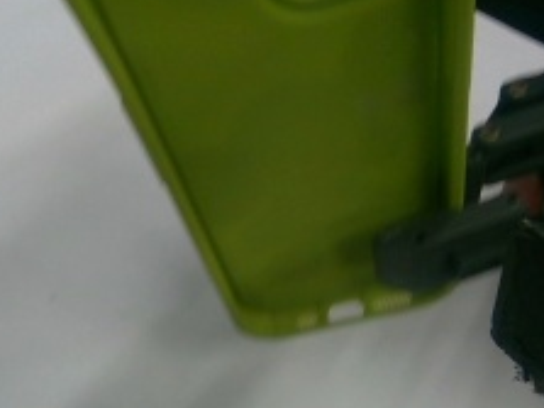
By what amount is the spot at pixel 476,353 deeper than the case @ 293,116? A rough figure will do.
13 cm
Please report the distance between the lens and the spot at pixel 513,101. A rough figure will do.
18 cm
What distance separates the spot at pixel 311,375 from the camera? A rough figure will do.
22 cm
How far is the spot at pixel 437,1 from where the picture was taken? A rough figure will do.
12 cm
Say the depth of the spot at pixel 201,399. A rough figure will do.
20 cm
